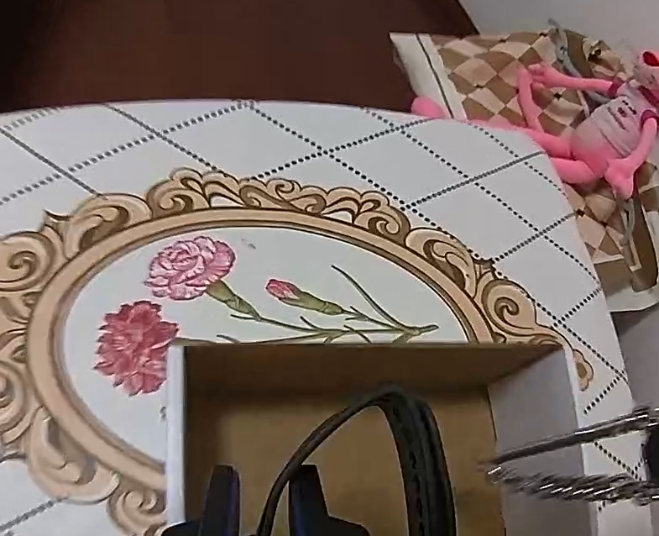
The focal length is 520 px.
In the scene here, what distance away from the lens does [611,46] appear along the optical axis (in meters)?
0.756

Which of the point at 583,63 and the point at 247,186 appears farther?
the point at 583,63

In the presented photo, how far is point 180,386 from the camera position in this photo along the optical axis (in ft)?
0.557

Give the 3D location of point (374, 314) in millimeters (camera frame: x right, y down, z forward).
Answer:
(25, 26, 286)

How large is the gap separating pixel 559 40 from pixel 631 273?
0.425 m

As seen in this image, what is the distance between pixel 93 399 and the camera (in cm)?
22.4

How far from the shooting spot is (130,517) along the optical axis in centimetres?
20.4

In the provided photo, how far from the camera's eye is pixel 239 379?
0.221 metres

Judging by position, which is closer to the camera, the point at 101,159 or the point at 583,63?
the point at 101,159

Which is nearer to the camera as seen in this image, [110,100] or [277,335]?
[277,335]

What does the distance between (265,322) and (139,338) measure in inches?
2.59

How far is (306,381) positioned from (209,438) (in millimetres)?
54

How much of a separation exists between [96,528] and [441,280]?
0.235 metres

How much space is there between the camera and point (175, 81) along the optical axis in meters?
0.936

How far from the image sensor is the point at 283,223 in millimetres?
298

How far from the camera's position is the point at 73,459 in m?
0.208

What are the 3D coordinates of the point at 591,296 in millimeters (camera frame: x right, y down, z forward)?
(191, 14, 341)

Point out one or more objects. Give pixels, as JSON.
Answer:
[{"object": "black band bracelet", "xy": [415, 454]}]
